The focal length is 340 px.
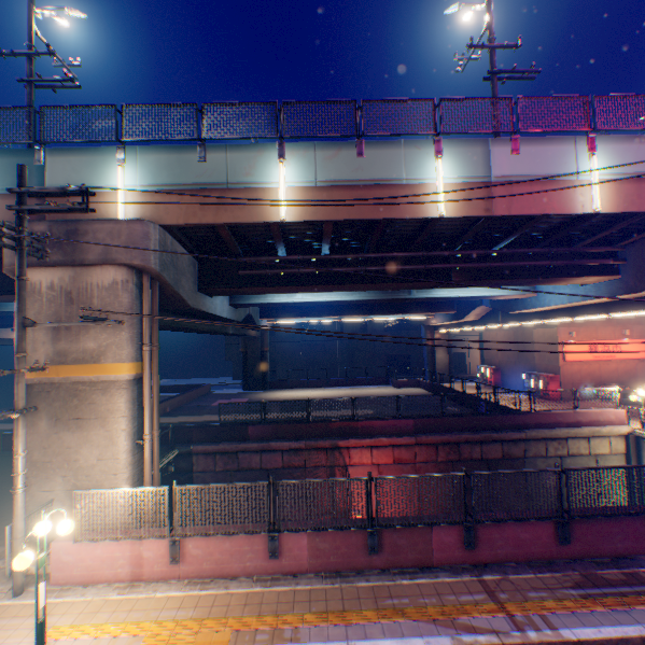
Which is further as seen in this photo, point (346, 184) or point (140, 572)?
point (346, 184)

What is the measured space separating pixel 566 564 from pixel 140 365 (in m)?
12.2

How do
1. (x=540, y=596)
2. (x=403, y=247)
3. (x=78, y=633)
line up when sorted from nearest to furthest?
1. (x=78, y=633)
2. (x=540, y=596)
3. (x=403, y=247)

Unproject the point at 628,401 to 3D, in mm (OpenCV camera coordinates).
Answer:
(22188, 5696, 25247)

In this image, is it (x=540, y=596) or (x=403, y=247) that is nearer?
(x=540, y=596)

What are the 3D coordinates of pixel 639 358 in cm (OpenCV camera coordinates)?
(2524, 282, 2776)

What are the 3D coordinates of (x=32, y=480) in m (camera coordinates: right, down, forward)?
(-8.10, 4.42, 9.51)

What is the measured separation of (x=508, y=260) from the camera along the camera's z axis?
14.6 m

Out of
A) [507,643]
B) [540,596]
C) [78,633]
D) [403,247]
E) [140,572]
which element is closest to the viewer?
[507,643]

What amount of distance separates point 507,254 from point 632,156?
4725mm

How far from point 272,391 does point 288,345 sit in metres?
13.7

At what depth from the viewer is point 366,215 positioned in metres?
11.0

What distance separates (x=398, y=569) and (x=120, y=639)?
5909mm

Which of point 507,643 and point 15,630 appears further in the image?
point 15,630

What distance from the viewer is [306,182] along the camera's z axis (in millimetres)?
10959

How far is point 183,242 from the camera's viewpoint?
12.3 metres

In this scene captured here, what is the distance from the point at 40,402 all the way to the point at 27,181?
232 inches

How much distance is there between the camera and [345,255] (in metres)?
14.0

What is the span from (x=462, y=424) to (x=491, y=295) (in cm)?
756

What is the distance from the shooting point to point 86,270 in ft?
32.3

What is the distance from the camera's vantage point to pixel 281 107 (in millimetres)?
11117

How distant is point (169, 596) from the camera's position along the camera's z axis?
7.57 m

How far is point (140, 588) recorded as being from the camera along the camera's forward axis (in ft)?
25.6
